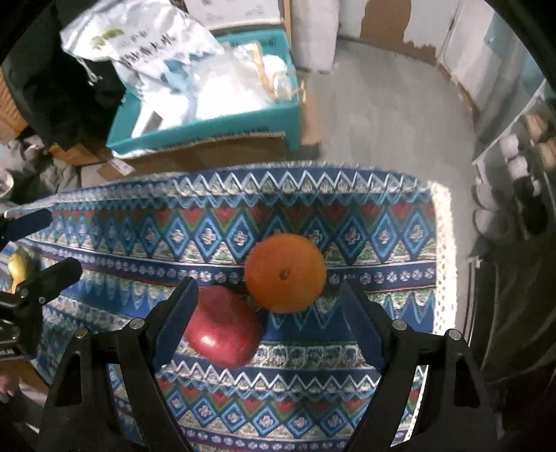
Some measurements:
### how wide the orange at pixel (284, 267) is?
~0.063 meters.

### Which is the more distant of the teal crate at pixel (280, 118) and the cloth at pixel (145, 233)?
The teal crate.

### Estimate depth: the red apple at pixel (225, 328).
~0.139 meters.

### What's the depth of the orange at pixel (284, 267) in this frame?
~0.150 meters.

